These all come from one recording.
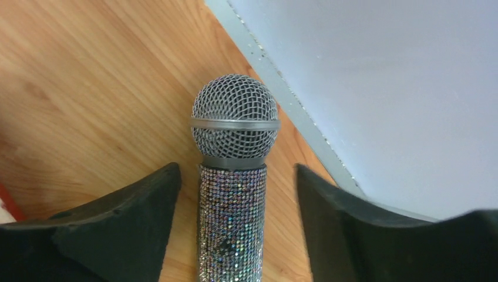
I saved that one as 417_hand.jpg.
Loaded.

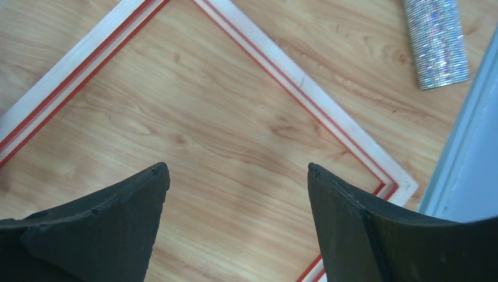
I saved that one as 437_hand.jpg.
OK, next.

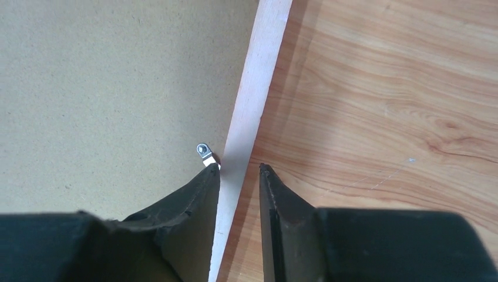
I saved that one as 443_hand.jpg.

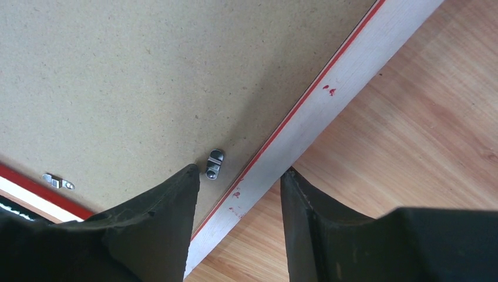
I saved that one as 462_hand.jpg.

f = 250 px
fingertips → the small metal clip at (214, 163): 1.4cm
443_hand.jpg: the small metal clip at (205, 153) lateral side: left
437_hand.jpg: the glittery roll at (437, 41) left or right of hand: right
